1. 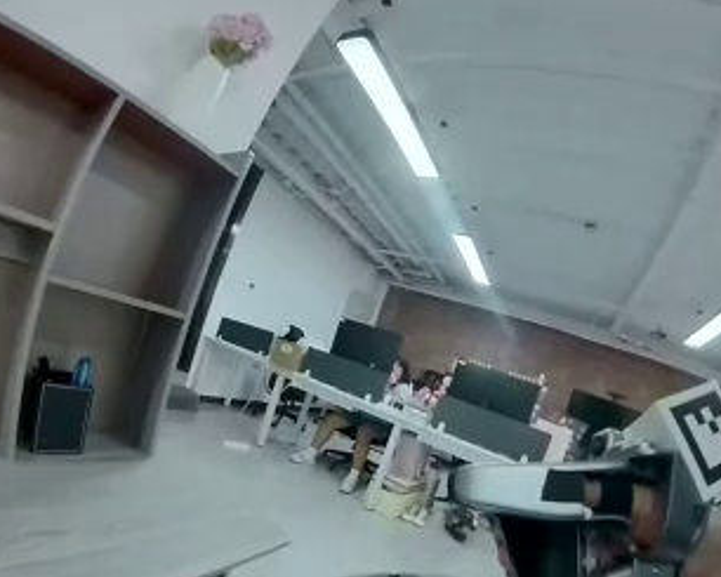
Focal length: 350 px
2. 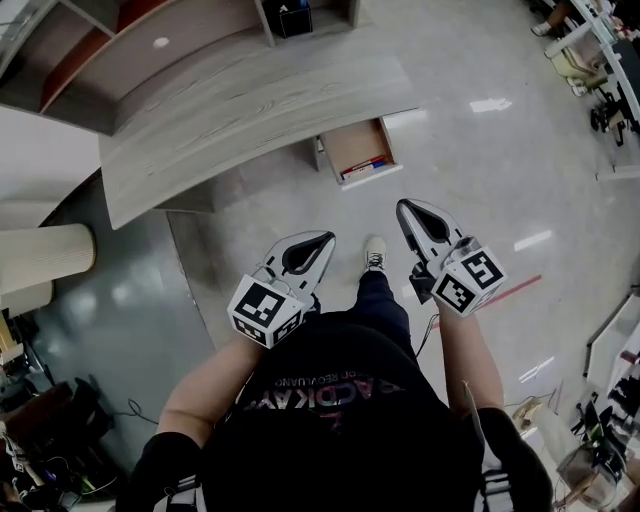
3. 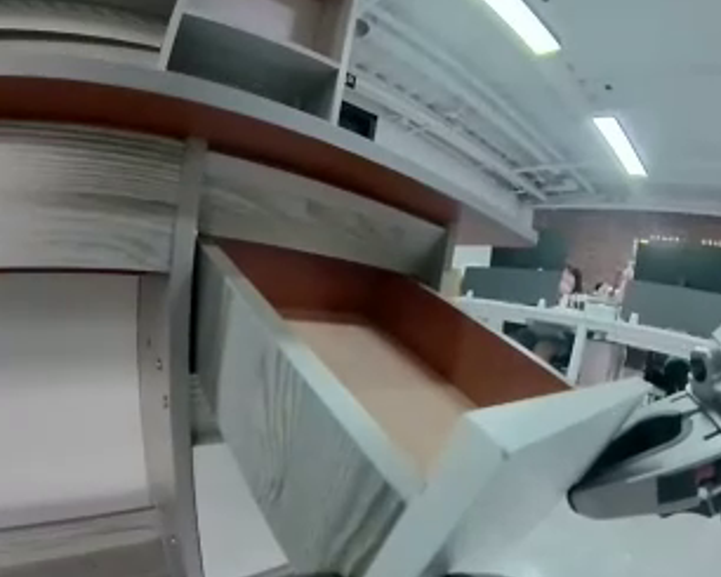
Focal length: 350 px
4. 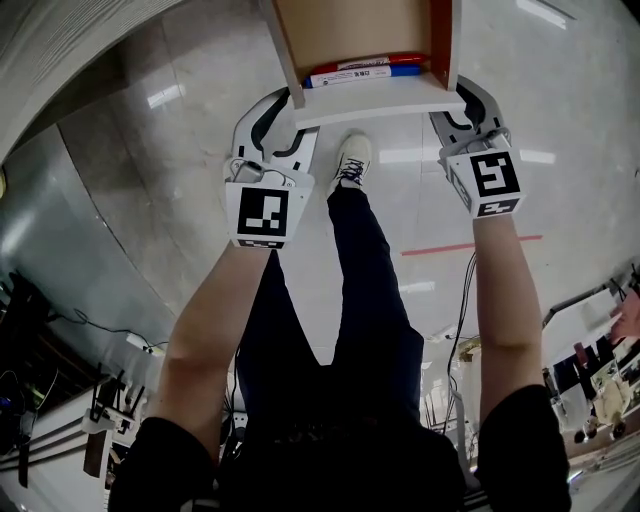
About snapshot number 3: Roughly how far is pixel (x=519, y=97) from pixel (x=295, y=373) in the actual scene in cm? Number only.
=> 348
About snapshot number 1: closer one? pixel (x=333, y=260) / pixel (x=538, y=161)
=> pixel (x=538, y=161)
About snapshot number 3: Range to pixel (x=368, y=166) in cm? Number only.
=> 22
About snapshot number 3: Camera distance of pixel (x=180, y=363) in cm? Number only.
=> 20
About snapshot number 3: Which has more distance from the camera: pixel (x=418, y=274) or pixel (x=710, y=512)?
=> pixel (x=418, y=274)
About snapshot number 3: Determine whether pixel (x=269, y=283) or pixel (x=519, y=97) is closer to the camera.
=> pixel (x=269, y=283)
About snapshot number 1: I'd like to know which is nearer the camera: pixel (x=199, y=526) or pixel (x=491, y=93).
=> pixel (x=199, y=526)
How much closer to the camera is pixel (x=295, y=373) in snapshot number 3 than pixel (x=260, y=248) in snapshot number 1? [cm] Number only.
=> 342
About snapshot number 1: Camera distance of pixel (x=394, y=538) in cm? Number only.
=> 165
